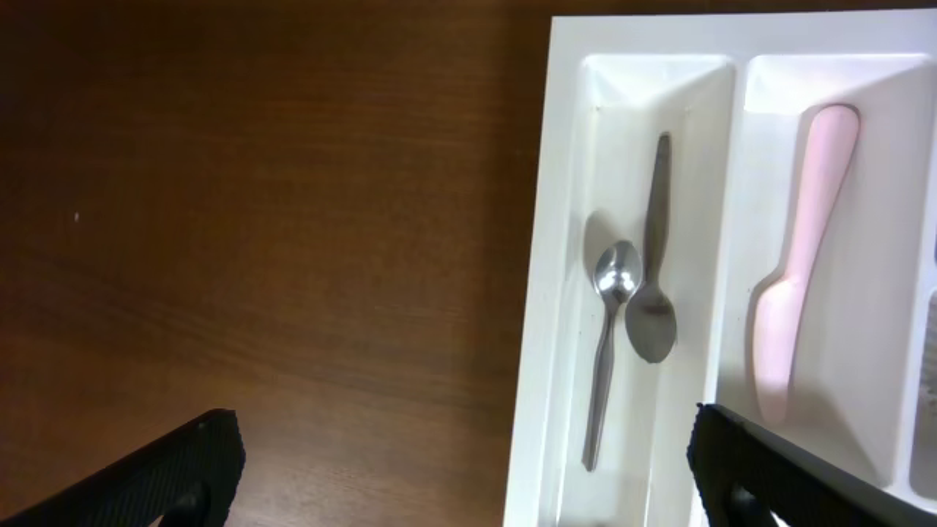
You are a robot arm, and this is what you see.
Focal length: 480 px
**Along the gripper's pointing direction, how far is the fingertip plane from the pink knife at (835, 126)? Tell me briefly.**
0.188m forward.

**fingers to the spoon at (617, 278) how far
Answer in a sentence.**
I'd put it at 0.185m.

**How far is the pink knife at (835, 126) displaced vertically from the end effector's aim, in the end effector frame? Answer in a sentence.**
I'd say 0.028m up.

**How far across, left or right, is the pink knife at (835, 126) from the jaws? Answer in a sentence.**
I'd say 0.196m right.

